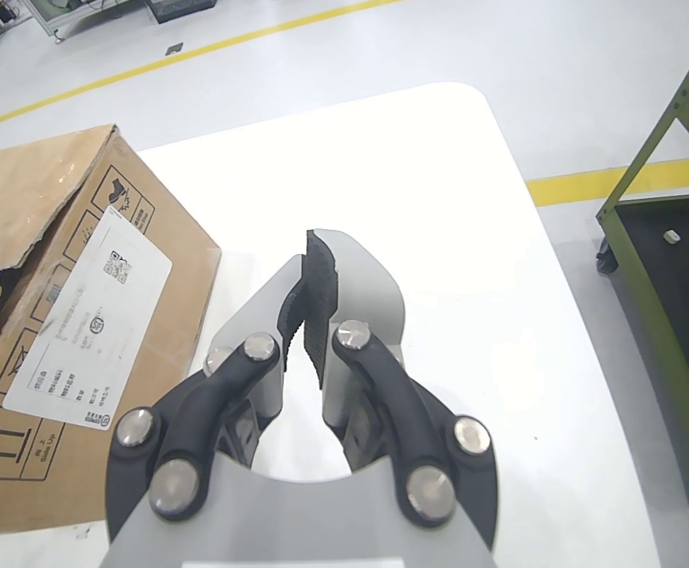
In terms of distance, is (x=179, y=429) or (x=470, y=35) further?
(x=470, y=35)

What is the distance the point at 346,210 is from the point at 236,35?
2.16 meters

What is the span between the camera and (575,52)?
4.197ft

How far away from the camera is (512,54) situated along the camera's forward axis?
1336mm

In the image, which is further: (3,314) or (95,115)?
(95,115)

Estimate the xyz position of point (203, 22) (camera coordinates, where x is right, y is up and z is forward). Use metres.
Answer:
(-0.949, 1.749, 2.016)

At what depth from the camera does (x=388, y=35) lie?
1550 mm

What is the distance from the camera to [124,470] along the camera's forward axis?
0.06 metres

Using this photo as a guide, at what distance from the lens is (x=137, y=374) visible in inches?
9.38

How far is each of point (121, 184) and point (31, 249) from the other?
79mm

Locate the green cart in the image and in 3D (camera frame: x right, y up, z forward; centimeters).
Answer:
(657, 349), at (60.9, -13.0, 68.5)

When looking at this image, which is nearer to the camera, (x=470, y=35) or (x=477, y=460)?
(x=477, y=460)

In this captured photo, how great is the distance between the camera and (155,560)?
0.167ft

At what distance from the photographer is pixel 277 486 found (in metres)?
0.06

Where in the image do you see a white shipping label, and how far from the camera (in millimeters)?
(88, 334), 198 millimeters

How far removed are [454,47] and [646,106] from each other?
2.501ft

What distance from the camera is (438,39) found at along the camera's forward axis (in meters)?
1.47

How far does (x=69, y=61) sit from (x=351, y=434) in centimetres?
344.8

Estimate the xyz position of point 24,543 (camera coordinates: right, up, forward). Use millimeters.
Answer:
(-266, -221, 250)
